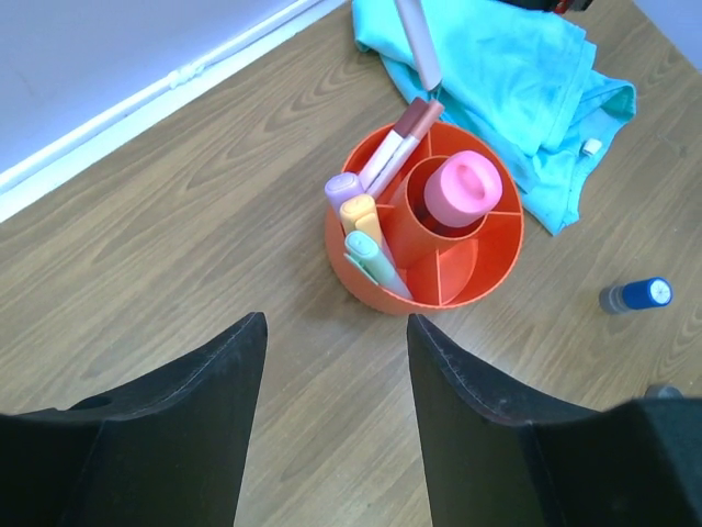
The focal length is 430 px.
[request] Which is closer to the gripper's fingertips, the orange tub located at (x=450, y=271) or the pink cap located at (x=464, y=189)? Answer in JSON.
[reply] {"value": "pink cap"}
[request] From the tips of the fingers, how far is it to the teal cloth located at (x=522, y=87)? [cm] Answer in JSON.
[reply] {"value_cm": 42.8}
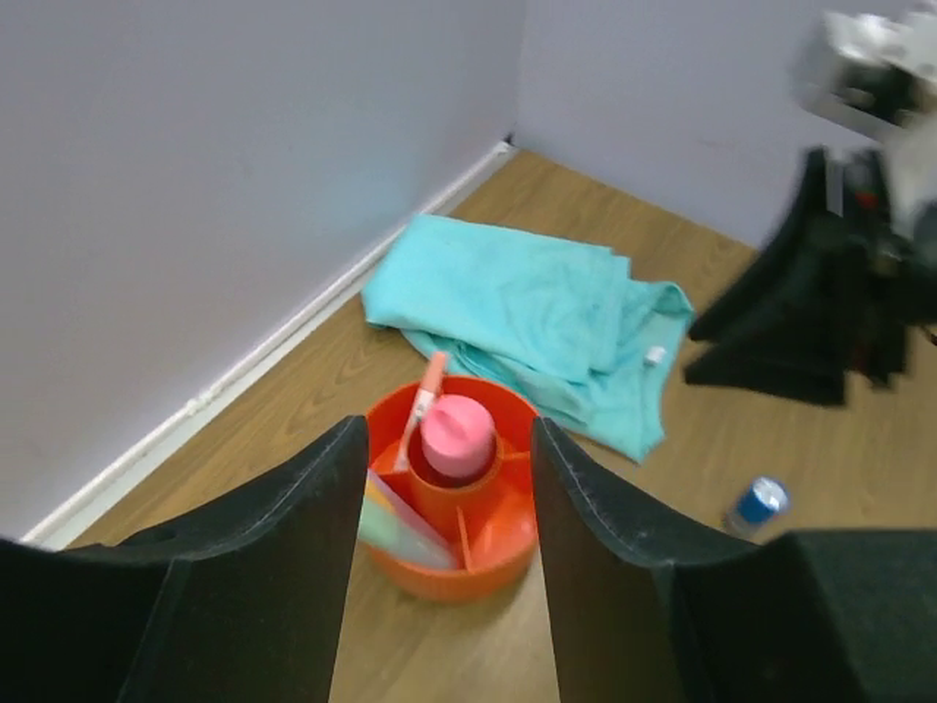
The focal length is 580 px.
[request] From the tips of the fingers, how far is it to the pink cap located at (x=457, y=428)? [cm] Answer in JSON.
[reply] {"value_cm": 18.6}
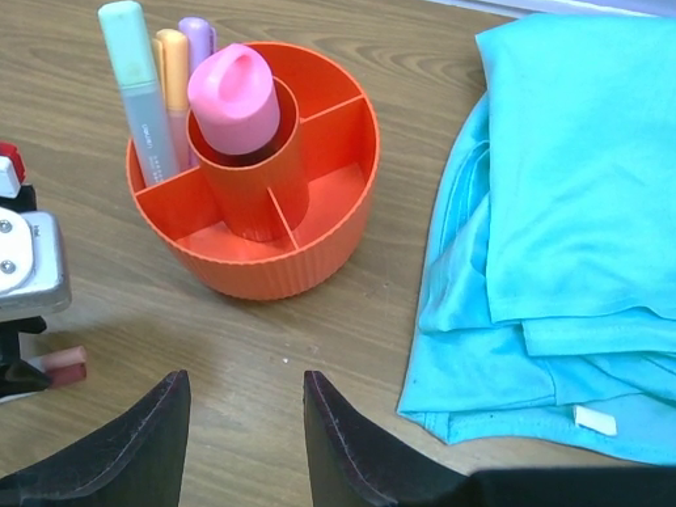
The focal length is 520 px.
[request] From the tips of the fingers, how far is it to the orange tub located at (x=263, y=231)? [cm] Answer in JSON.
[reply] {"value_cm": 20.4}
